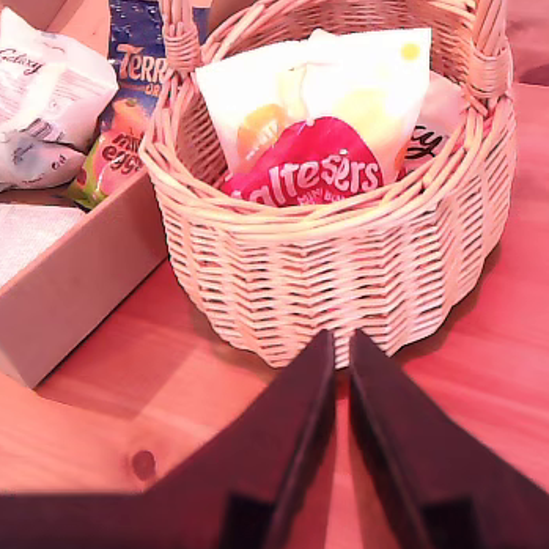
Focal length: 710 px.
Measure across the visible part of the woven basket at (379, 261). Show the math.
True size: about 17.3 cm
Opposite edges: (164, 93), (507, 93)
Size in pixels = 507 - 164 = 343 px
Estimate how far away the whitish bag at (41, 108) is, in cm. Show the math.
True size: about 10.9 cm
Opposite edges: (19, 185), (63, 36)
Size in pixels = sqrt((63 - 19)^2 + (185 - 36)^2) = 155 px
Distance = focal length * true size / size in pixels = 710 * 10.9 / 155 = 49.9 cm
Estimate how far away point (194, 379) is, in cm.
37.8
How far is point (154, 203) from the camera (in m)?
0.413
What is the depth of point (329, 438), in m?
0.114
